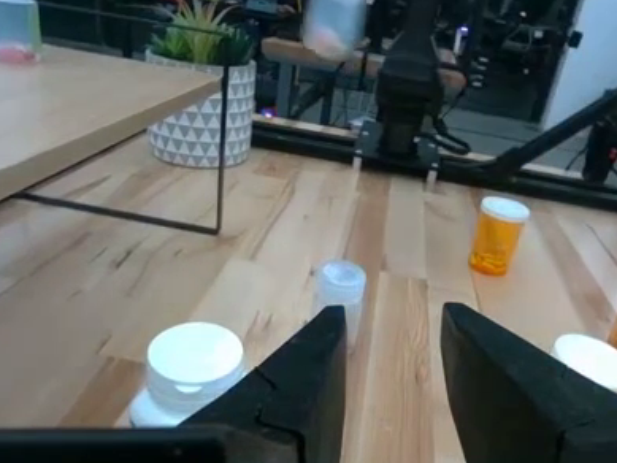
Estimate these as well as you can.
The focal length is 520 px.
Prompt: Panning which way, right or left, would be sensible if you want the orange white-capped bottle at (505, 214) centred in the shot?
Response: right

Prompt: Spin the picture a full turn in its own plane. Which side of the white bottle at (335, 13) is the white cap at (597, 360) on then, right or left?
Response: right

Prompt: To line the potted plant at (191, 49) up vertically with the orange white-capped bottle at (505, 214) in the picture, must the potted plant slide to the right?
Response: yes

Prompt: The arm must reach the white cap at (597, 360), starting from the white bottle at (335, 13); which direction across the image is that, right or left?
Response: right

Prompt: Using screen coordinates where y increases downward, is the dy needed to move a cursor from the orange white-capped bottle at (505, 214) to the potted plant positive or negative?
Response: negative

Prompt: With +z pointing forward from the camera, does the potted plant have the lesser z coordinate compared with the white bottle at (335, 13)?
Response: no

